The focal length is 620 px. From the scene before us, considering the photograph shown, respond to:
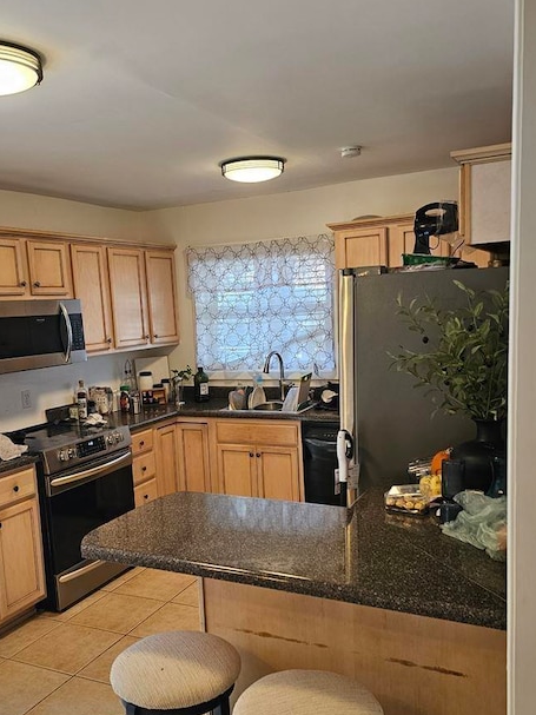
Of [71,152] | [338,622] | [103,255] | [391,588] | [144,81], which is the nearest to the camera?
[391,588]

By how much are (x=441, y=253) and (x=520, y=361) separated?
2.91 metres

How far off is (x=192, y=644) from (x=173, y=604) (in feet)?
5.92

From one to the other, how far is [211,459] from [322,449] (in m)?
0.90

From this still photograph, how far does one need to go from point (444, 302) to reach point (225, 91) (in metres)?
1.19

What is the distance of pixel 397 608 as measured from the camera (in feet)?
4.58

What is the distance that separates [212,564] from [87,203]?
12.7 feet

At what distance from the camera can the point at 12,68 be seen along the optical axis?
2033mm

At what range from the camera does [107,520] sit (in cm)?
381

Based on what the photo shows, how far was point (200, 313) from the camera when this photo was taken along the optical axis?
5.24 metres

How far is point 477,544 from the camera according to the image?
1.64 meters

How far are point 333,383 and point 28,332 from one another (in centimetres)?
227

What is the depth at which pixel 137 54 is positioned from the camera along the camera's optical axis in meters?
2.11

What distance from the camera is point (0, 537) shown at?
314cm

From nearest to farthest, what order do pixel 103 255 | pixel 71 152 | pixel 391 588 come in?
pixel 391 588 < pixel 71 152 < pixel 103 255

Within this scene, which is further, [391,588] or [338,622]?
[338,622]

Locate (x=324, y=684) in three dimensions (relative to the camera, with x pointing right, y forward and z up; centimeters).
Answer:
(15, 157, -85)

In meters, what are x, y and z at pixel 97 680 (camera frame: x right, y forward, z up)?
(-0.78, 2.74, -1.47)

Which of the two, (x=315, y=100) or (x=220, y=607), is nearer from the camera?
(x=220, y=607)

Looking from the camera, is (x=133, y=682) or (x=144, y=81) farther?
(x=144, y=81)

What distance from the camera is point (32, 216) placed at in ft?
14.2

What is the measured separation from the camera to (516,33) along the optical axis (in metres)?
1.00

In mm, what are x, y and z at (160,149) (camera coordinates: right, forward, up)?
(-563, 3316, 1087)
